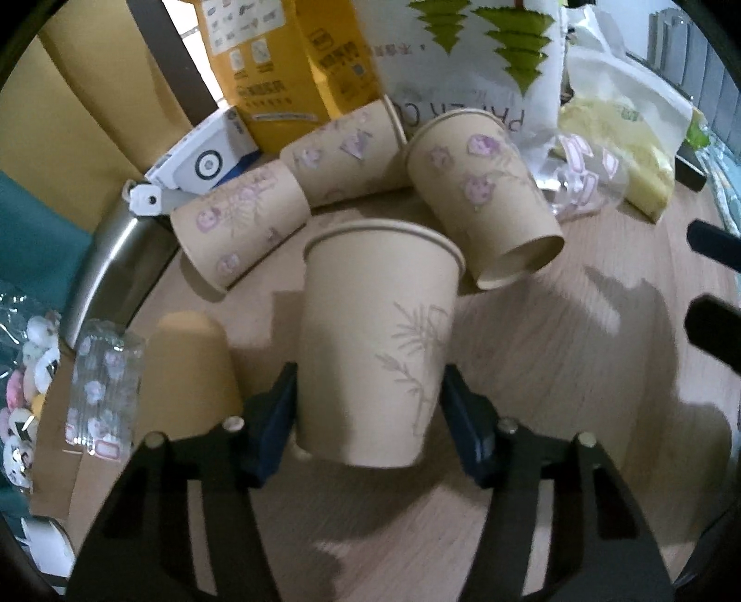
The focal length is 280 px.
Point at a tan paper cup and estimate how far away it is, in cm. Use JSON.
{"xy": [382, 281], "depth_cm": 9.3}
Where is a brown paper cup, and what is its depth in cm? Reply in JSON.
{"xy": [225, 230], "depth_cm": 15.3}
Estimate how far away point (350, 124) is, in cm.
15.6
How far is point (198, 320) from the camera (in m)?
0.142
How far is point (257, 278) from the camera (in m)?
0.192
